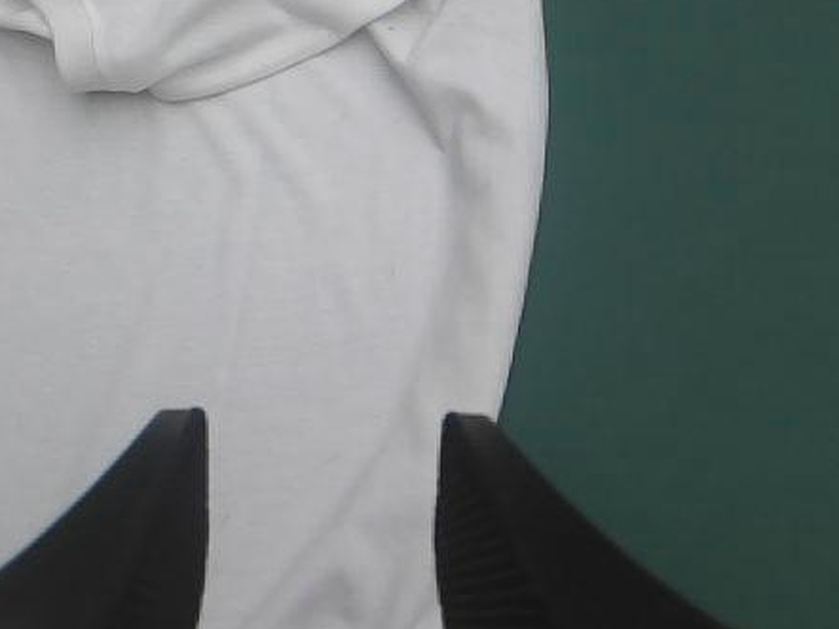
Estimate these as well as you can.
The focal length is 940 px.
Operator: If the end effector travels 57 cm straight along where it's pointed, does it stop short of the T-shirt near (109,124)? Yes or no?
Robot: no
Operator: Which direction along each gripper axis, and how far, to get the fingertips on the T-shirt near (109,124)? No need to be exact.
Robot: left 10 cm, down 4 cm, forward 34 cm
